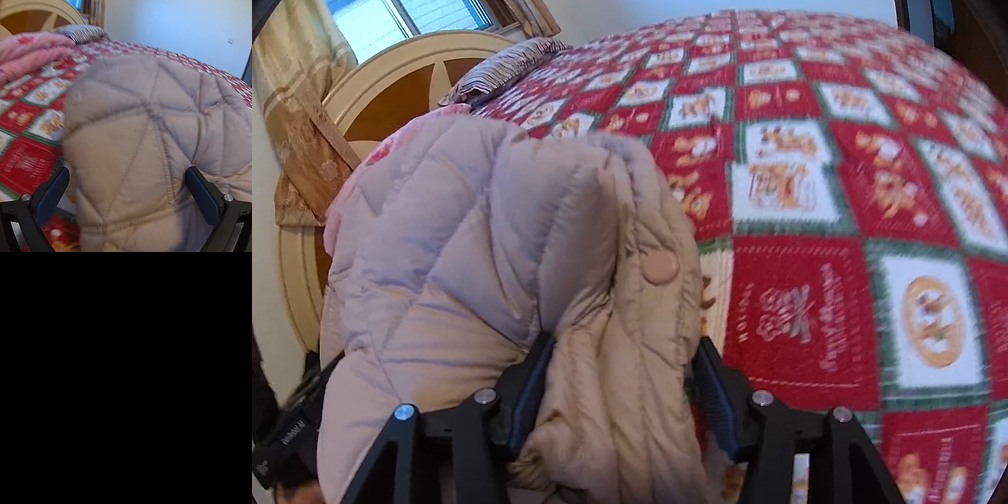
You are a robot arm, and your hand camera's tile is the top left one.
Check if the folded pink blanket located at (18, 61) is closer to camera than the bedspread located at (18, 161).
no

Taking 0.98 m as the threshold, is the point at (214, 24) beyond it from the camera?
yes

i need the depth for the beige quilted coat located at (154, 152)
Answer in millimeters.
103

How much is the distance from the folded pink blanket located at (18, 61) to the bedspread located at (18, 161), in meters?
0.433

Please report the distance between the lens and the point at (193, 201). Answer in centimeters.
9.1

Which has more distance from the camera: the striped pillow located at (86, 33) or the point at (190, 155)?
striped pillow located at (86, 33)

